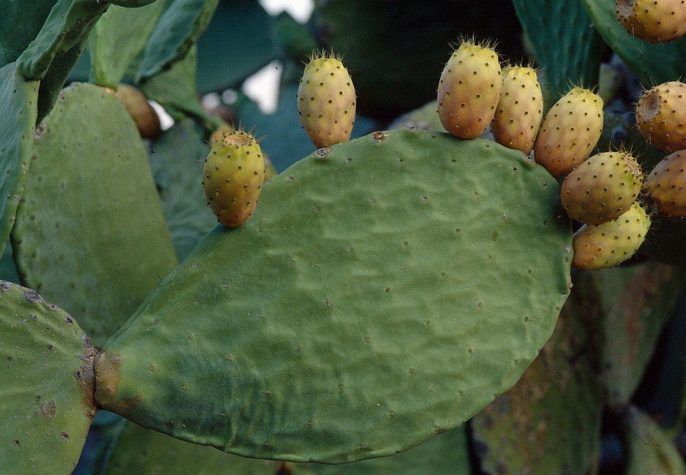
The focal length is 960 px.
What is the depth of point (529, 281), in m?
0.758
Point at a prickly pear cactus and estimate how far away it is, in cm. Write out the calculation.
Pixel: (352, 304)
Endpoints: (105, 407), (562, 211)
Apparent span = sqrt((562 - 105)**2 + (407 - 211)**2) = 497 px
Actual span ~ 38.2 cm
Depth = focal length * actual span / apparent span = 960 * 38.2 / 497 = 73.8 cm
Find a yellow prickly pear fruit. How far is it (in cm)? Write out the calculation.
Pixel: (469, 90)
Endpoints: (461, 138), (478, 45)
Apparent span = sqrt((478 - 461)**2 + (138 - 45)**2) = 95 px
Actual span ~ 7.4 cm
Depth = focal length * actual span / apparent span = 960 * 7.4 / 95 = 74.8 cm
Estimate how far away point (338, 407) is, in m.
0.721
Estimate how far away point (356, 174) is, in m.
0.756
